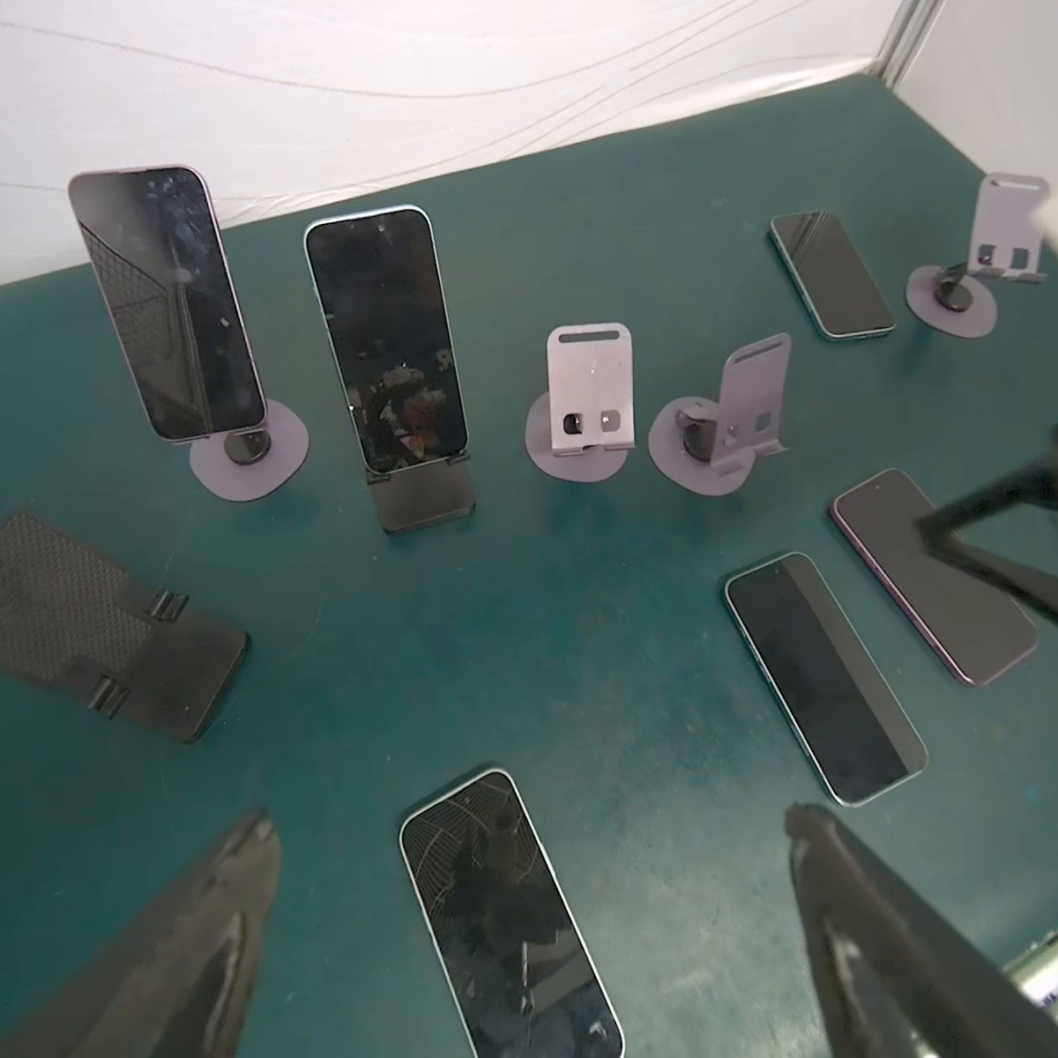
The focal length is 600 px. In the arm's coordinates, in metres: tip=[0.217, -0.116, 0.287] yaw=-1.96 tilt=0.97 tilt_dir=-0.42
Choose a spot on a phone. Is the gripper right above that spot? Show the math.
Phone: at (844, 711)
Going straight down, the gripper lands at: (507, 856)
Offset right in the picture ≈ 0.219 m
Offset up in the picture ≈ 0.075 m
Picture right, in the arm's axes = (cos(yaw), sin(yaw)) = (cos(-1.96), sin(-1.96)) = (-0.379, -0.925)
Picture up, in the arm's axes = (-sin(yaw), cos(yaw)) = (0.925, -0.379)
Move = offset right × picture right + offset up × picture up = 0.219 × (-0.379, -0.925) + 0.075 × (0.925, -0.379) = (-0.014, -0.231) m
New position = tip + move = (0.217, -0.116) + (-0.014, -0.231) = (0.203, -0.347) m
Distance to move = √((-0.014)² + (-0.231)²) = 0.231 m
Lined up (within 0.02 m)? 0.231 ≥ 0.02, so no
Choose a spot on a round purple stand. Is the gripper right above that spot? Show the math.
Round purple stand: at (238, 482)
Going straight down, the gripper lands at: (507, 856)
Offset right in the picture ≈ -0.201 m
Offset up in the picture ≈ 0.230 m
Picture right, in the arm's axes = (cos(yaw), sin(yaw)) = (cos(-1.96), sin(-1.96)) = (-0.379, -0.925)
Picture up, in the arm's axes = (-sin(yaw), cos(yaw)) = (0.925, -0.379)
Move = offset right × picture right + offset up × picture up = -0.201 × (-0.379, -0.925) + 0.230 × (0.925, -0.379) = (0.289, 0.099) m
New position = tip + move = (0.217, -0.116) + (0.289, 0.099) = (0.506, -0.017) m
Distance to move = √(0.289² + 0.099²) = 0.305 m
Lined up (within 0.02 m)? 0.305 ≥ 0.02, so no
